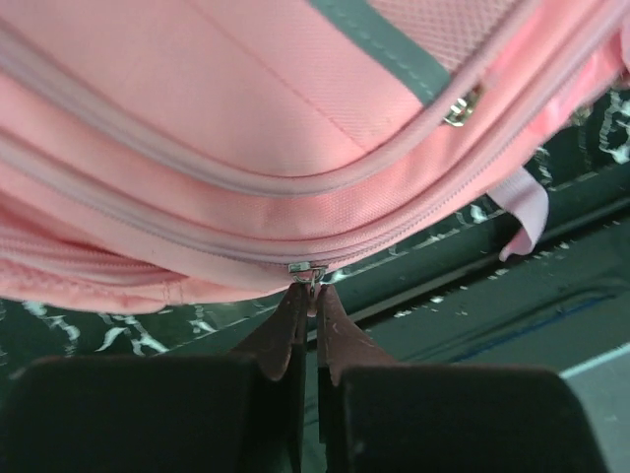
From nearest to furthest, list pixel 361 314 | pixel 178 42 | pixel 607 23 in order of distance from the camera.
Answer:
1. pixel 178 42
2. pixel 607 23
3. pixel 361 314

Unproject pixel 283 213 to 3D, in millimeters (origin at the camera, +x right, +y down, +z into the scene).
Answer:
(-12, -10, 145)

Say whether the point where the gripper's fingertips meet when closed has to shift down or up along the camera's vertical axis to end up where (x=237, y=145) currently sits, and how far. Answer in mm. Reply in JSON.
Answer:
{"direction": "up", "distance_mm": 52}

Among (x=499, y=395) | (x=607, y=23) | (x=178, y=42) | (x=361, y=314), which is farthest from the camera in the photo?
(x=361, y=314)

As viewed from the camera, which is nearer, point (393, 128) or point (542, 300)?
point (393, 128)

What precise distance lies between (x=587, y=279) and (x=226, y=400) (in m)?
0.330

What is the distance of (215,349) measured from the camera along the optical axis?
252mm

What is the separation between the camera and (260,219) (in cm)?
14.5

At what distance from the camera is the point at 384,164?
5.59 inches

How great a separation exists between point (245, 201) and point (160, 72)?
0.050 metres

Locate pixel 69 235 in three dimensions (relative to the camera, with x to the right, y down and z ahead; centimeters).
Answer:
(-9.7, -0.2, 14.9)

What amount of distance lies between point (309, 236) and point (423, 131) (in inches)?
2.25

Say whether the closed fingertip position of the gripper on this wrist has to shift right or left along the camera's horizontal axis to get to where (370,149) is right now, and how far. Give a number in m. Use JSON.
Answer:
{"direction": "right", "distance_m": 0.022}

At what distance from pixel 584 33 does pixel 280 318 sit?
0.503 feet

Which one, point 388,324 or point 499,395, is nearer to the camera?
point 499,395

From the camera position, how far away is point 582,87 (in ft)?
0.569

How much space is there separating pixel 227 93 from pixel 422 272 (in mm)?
185

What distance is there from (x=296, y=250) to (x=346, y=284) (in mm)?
112

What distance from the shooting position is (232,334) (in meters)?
0.251

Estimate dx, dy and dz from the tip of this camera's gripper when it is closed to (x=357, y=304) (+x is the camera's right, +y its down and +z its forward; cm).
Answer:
(3.0, 2.5, 11.5)

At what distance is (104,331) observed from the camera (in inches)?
9.28

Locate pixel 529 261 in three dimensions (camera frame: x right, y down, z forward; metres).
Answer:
(0.152, 0.015, 0.272)

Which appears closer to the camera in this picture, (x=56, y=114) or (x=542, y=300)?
(x=56, y=114)

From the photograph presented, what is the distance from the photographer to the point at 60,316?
8.93 inches

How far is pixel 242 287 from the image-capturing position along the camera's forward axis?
0.175 m

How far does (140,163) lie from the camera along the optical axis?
0.133m

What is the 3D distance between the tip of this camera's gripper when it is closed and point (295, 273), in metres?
0.014
